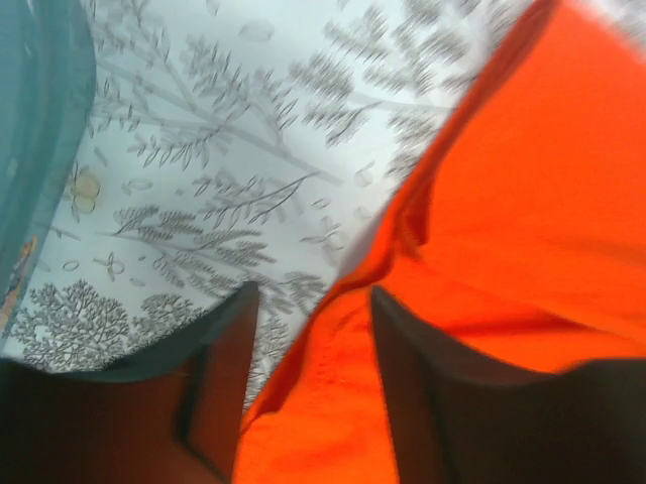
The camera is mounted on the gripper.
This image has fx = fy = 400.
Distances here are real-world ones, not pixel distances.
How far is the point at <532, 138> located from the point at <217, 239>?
The distance is about 13.6 centimetres.

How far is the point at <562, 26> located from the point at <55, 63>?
The distance is about 18.9 centimetres.

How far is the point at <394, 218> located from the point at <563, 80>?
The distance is about 8.2 centimetres.

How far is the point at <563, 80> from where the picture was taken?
14.9 centimetres, roughly.

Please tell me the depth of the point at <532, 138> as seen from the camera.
I'd estimate 15.7 centimetres.

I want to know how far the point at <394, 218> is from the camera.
17.0 centimetres from the camera.

